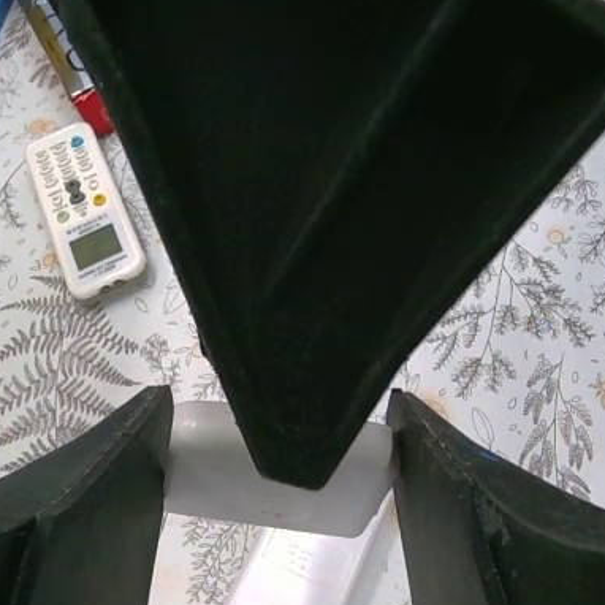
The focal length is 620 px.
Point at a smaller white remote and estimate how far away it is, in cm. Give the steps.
Location: (97, 244)
Endpoints: (48, 224), (121, 195)
Span in the image = sqrt((121 - 48)^2 + (224 - 195)^2) = 79 px
True span: about 4.9 cm
Distance = focal length * true span / span in the image = 620 * 4.9 / 79 = 38.5 cm
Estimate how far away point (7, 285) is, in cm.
40.0
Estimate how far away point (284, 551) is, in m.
0.30
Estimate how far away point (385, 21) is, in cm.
7.2
